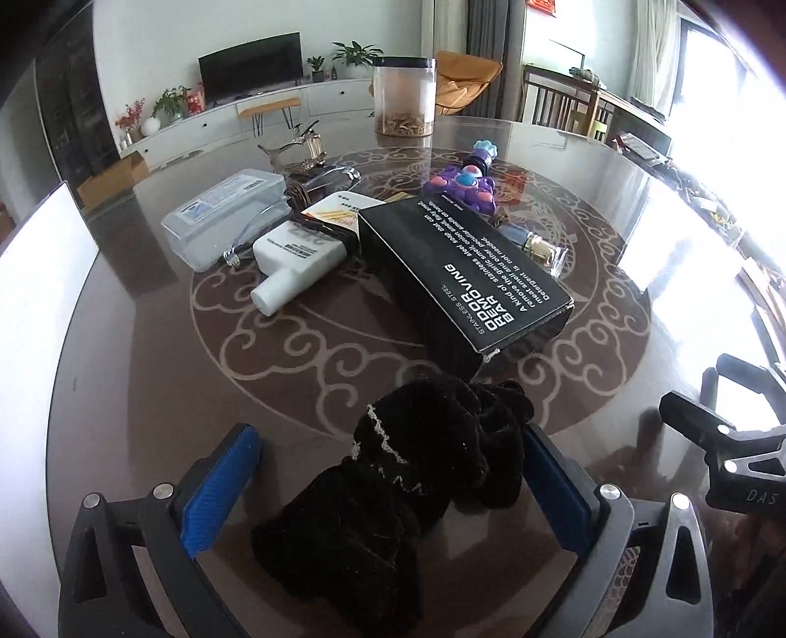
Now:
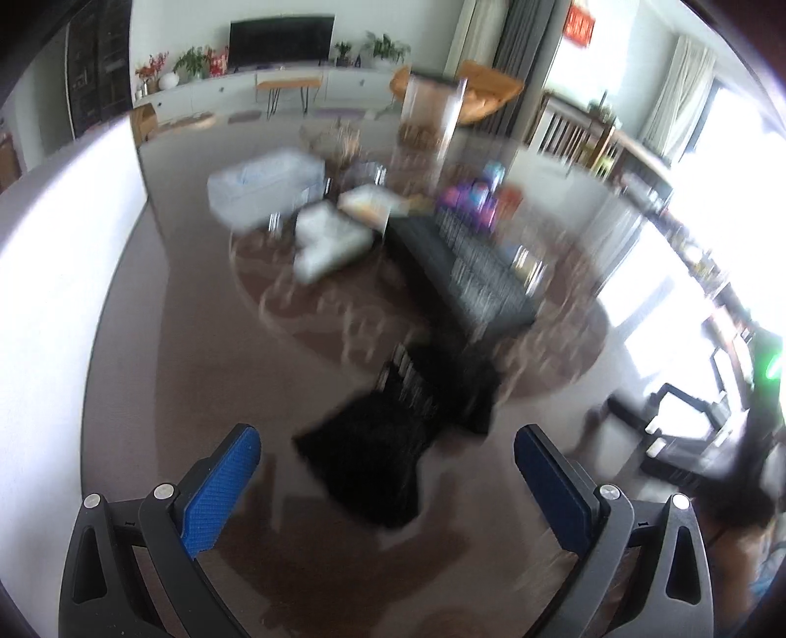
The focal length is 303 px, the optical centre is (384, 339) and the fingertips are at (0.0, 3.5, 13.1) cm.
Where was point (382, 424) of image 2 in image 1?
[351, 517]
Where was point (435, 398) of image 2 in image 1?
[423, 463]
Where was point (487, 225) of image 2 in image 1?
[485, 210]
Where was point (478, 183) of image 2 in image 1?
[468, 165]
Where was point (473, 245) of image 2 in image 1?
[469, 235]
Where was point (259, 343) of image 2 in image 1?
[221, 399]
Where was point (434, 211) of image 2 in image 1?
[415, 205]
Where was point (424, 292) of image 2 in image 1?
[416, 305]
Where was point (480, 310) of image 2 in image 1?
[490, 312]
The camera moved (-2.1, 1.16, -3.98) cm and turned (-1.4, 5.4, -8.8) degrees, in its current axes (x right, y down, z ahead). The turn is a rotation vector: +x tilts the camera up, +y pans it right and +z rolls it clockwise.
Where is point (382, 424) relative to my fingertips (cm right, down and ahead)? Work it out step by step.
In image 1: (351, 517)
Lens distortion: large, but it has little effect on this depth
Corrected for the turn = (351, 517) rotated by (1.4, -5.4, 8.8) degrees = (296, 501)
Disparity in x = 296 - 382 = -86 px
Pixels from centre = 296 - 384 = -88 px
Depth = (focal length · move right - pixels from centre · move ahead) / disparity = (303 · (-2.1) - (-88) · (-3.98)) / (-86) = (-636.3 - 350.24) / (-86) = -986.54 / (-86) = 11.5 cm
Right of the camera = (x - centre x) · depth / focal length = (382 - 384) · 11.5 / 303 = -0.1 cm
Down from the camera = (y - centre y) · depth / focal length = (424 - 339) · 11.5 / 303 = 3.2 cm
Offset = (right, down, depth) - fingertips = (-0.1, 3.2, 11.5) - (0.0, 3.5, 13.1) = (-0.1, -0.3, -1.6) cm
Would closing now pinch that exact spot? yes
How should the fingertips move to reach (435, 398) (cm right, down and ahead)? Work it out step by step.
In image 1: (423, 463)
Lens distortion: too large to triangulate
Estimated depth ≈ 12.4 cm
Right of the camera = (x - centre x) · depth / focal length = (435 - 384) · 12.4 / 303 = 2.1 cm
Down from the camera = (y - centre y) · depth / focal length = (398 - 339) · 12.4 / 303 = 2.4 cm
Offset = (right, down, depth) - fingertips = (2.1, 2.4, 12.4) - (0.0, 3.5, 13.1) = (2.1, -1.1, -0.7) cm
Would closing now pinch that exact spot? maybe
